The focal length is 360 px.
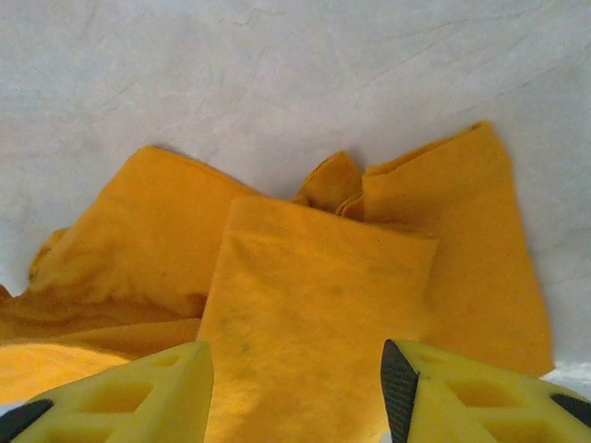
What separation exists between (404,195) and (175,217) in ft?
0.49

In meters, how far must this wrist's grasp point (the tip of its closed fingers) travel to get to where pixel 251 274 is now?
0.07

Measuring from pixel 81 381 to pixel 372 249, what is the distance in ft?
0.35

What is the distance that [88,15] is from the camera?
23.9 cm

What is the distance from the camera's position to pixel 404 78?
150 mm

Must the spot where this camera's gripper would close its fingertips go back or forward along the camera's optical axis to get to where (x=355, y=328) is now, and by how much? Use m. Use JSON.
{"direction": "forward", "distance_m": 0.060}

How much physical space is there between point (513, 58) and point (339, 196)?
0.282 ft

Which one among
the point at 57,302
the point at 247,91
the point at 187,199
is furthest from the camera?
the point at 57,302

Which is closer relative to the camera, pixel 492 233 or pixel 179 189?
pixel 492 233

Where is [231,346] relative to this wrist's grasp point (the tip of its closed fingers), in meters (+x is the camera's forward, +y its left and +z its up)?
(0.067, 0.028, -0.020)

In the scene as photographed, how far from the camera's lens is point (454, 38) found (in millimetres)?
137

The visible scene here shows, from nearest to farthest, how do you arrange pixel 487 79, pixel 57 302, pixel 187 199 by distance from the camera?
pixel 487 79, pixel 187 199, pixel 57 302

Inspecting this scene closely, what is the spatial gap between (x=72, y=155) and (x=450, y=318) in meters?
0.30

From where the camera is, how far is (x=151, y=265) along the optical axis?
0.842 feet

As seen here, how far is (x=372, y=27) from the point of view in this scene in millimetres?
151

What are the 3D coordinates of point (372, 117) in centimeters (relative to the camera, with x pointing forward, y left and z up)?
(16.1, -3.6, 4.7)

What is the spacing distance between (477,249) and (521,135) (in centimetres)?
4.8

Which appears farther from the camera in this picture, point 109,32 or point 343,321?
point 109,32

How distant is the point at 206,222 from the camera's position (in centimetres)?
22.8

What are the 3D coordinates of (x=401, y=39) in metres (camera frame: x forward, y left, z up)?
(0.146, -0.045, 0.075)

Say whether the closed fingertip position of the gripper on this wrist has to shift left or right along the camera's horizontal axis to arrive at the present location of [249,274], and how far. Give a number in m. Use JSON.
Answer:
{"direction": "left", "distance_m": 0.020}

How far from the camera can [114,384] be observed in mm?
70

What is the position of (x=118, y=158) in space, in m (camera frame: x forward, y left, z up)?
(0.264, 0.126, 0.047)

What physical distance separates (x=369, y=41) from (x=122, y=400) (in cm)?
15.4

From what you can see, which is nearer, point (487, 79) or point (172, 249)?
point (487, 79)

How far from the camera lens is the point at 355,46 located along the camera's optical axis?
0.16m

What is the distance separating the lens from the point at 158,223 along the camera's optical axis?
24.6 centimetres
